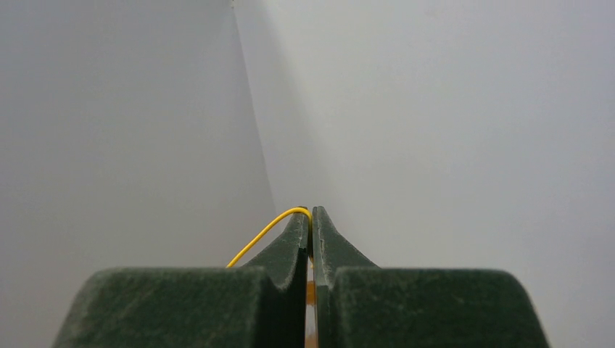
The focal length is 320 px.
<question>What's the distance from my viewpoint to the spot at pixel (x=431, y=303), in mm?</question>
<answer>Approximately 32 mm</answer>
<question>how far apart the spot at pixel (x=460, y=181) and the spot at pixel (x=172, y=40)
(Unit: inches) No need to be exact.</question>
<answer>Approximately 25 in</answer>
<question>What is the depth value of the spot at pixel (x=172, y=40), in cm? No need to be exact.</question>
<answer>Approximately 68 cm</answer>
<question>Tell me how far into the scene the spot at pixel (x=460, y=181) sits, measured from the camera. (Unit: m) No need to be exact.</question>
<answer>Approximately 0.39 m</answer>
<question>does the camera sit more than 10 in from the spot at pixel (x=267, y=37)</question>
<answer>Yes</answer>
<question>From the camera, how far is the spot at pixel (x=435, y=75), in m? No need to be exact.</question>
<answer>Approximately 0.39 m</answer>
